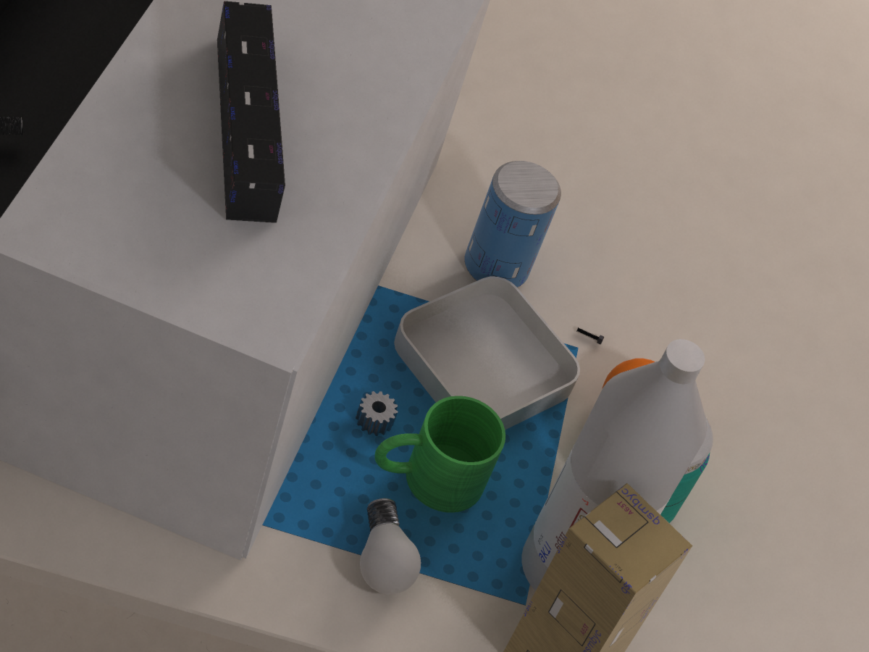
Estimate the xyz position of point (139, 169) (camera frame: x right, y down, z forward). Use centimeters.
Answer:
(-22.7, -12.0, 139.7)

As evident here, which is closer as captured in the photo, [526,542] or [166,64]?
[166,64]

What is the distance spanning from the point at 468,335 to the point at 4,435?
452 millimetres

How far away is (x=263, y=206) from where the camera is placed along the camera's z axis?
54.20 inches

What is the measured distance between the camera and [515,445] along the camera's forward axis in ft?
5.418

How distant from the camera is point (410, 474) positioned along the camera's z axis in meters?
1.591

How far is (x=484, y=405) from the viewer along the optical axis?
5.167 ft

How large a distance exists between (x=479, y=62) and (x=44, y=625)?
102.3 centimetres

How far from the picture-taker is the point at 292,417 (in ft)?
4.647

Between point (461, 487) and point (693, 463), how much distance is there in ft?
0.654

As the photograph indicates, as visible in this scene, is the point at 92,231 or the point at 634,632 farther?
the point at 634,632

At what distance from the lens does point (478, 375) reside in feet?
5.537

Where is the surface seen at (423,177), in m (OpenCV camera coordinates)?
(-0.010, -0.143, 1.752)

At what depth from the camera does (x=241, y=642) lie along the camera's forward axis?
4.919 ft

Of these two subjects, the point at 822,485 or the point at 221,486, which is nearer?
the point at 221,486

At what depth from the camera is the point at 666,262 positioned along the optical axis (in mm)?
1834

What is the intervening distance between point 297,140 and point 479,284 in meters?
0.333

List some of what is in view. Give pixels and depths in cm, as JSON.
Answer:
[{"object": "bolt", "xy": [591, 335], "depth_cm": 174.6}, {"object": "bottle", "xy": [626, 448], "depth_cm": 138.0}]
